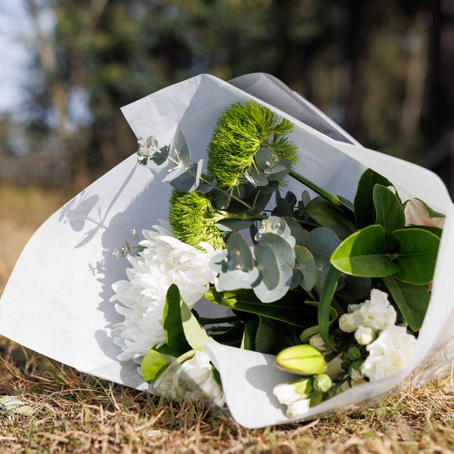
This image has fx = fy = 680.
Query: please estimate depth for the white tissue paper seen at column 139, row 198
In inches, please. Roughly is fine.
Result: 24 inches.
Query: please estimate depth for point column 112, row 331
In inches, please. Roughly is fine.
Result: 23 inches.
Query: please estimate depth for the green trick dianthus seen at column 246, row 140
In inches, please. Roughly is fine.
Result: 21 inches.
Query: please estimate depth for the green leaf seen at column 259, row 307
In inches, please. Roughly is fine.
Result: 22 inches.
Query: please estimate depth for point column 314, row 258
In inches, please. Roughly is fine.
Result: 21 inches.
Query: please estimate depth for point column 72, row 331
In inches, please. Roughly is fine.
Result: 23 inches.
